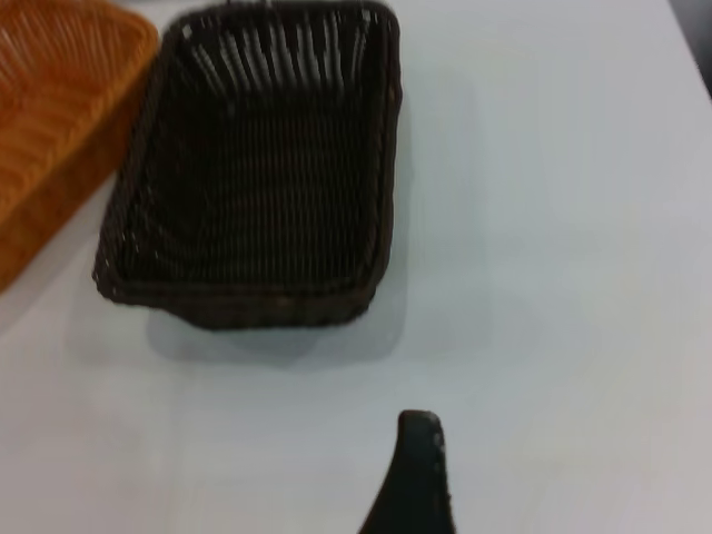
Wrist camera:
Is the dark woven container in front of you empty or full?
Empty
Depth of the black basket at pixel (257,168) from the viewer, in centimetres? Leave out the unit.
61.2
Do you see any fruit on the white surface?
No, there isn't any.
Work out how far the black basket at pixel (257,168) is from the surface at (110,221). (Unit: centimetres) Leave out the unit.
16.4
Guess how far the surface at (264,289) is from the lens. (Unit: centimetres) Leave out the unit.
44.1
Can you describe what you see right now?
A dark woven basket sits on a white surface next to part of an orange-brown basket, with a black gripper tip poking in at the bottom edge.
